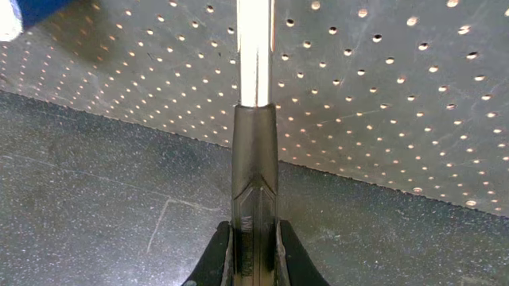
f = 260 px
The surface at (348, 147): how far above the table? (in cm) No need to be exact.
6 cm
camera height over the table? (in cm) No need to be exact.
28 cm
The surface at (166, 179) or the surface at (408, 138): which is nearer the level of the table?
the surface at (166, 179)
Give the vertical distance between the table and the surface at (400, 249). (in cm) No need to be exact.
0 cm
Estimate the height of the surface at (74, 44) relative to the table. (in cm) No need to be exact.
11 cm
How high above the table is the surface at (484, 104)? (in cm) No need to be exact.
13 cm
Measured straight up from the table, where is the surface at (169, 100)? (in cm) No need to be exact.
6 cm
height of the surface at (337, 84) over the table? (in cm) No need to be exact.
13 cm
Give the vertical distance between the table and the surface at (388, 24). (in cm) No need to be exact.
17 cm
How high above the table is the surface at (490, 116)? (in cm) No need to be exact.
13 cm
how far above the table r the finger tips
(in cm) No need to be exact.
18 cm
